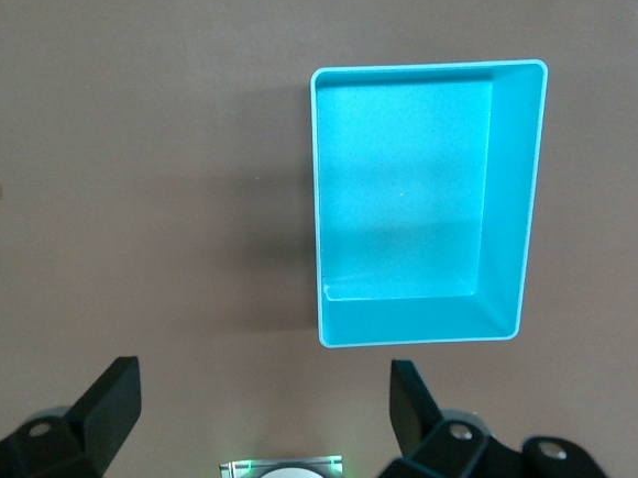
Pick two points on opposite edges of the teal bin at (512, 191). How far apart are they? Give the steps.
Physical size ≈ 25.8 cm
Opposite edges: (315, 208), (533, 200)
Size in pixels = √((533 - 315)² + (208 - 200)²) = 218 px
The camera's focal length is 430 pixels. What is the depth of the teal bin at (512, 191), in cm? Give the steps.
Depth = focal length · physical size / size in pixels = 430 · 25.8 / 218 = 50.9 cm
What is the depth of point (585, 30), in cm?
50.9
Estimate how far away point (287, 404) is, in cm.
65.3
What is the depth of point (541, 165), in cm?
55.4
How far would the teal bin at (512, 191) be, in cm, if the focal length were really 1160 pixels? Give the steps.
Depth = focal length · physical size / size in pixels = 1160 · 25.8 / 218 = 137.3 cm
